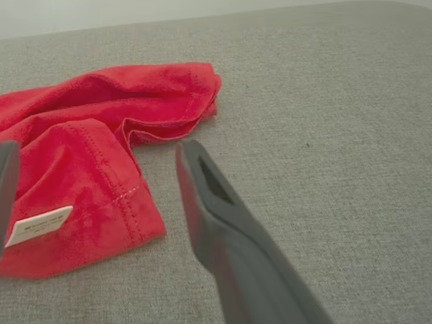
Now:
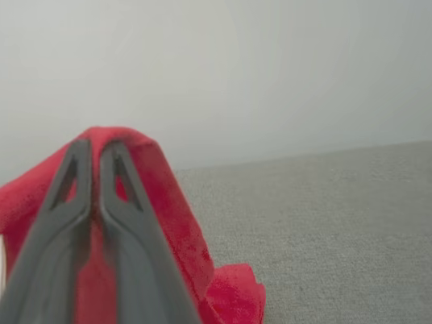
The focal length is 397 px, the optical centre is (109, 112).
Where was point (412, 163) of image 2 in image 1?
[346, 10]
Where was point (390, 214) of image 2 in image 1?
[324, 41]
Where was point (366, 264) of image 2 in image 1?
[302, 71]
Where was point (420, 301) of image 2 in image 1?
[344, 91]
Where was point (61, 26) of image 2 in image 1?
out of view
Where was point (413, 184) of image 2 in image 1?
[346, 22]
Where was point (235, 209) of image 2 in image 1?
[191, 41]
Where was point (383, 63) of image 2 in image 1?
out of view
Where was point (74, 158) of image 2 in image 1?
on the gripper
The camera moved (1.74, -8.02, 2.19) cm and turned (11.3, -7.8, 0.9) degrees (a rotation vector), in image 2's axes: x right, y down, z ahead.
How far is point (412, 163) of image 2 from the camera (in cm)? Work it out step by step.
Match in image 1: (346, 10)
Lens distortion: too large to triangulate
Depth ≈ 36.4 cm
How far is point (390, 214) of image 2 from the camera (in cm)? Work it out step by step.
Match in image 1: (324, 41)
Lens distortion: too large to triangulate
Depth ≈ 30.7 cm
